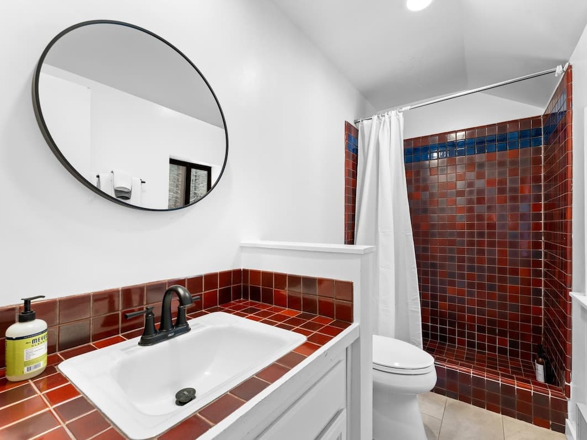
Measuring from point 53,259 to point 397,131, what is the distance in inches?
86.6

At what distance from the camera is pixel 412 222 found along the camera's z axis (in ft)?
8.73

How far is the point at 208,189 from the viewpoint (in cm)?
122

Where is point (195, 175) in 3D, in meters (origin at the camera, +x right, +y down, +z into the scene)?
(-0.40, -0.18, 1.18)

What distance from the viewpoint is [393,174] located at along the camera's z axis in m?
2.21

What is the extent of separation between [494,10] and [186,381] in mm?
2259

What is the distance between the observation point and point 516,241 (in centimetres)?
220

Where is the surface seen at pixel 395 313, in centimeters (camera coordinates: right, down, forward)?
(79, 73, 214)

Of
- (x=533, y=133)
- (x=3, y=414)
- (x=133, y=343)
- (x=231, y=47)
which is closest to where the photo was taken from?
(x=3, y=414)

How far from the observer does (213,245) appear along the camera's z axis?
1.25m

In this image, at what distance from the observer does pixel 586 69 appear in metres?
1.32

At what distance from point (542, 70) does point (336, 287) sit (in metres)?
2.06

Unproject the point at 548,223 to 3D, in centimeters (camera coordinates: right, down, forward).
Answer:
(185, 3, 197)

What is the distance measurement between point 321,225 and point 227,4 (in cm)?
137

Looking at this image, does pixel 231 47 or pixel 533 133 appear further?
pixel 533 133

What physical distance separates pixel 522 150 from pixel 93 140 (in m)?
2.80

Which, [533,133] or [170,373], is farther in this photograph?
[533,133]

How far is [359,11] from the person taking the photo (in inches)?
65.3

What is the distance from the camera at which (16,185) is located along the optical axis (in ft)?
2.54

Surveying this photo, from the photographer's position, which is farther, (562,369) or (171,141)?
(562,369)

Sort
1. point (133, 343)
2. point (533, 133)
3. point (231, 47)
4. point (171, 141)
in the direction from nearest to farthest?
point (133, 343)
point (171, 141)
point (231, 47)
point (533, 133)

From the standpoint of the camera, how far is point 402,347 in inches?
64.8

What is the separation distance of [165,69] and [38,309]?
2.97ft
